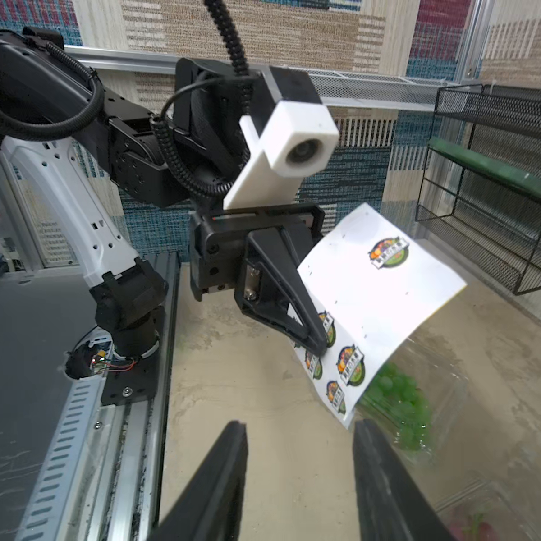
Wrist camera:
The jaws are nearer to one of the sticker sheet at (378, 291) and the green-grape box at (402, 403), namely the sticker sheet.
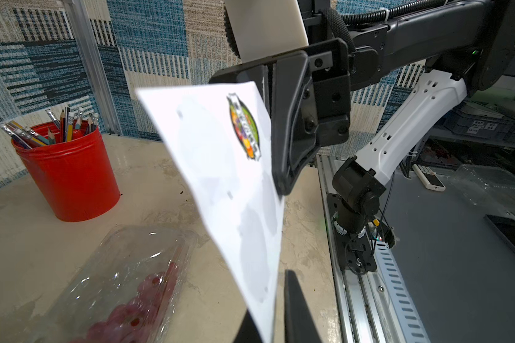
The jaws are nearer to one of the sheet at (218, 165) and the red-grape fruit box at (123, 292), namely the sheet.
